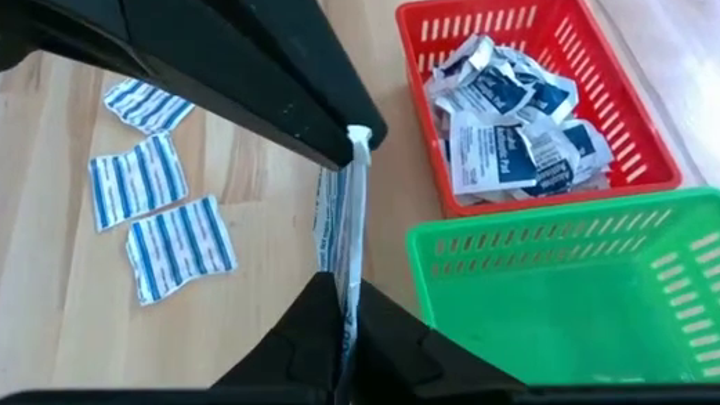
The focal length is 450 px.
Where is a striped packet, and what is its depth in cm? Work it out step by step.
Position in the image: (181, 250)
Edges: (131, 266), (227, 233)
Size in the image = √((227 − 131)² + (266 − 233)²) = 102 px
True size ≈ 6.3 cm
Distance = focal length × true size ÷ size in the image = 450 × 6.3 ÷ 102 = 27.8 cm
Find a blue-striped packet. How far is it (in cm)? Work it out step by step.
Position in the image: (137, 180)
Edges: (93, 196), (180, 162)
Size in the image = √((180 − 93)² + (196 − 162)²) = 93 px
True size ≈ 6.4 cm
Distance = focal length × true size ÷ size in the image = 450 × 6.4 ÷ 93 = 31.0 cm
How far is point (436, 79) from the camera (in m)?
0.286
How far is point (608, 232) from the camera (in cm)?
23.2
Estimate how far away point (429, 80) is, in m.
0.300
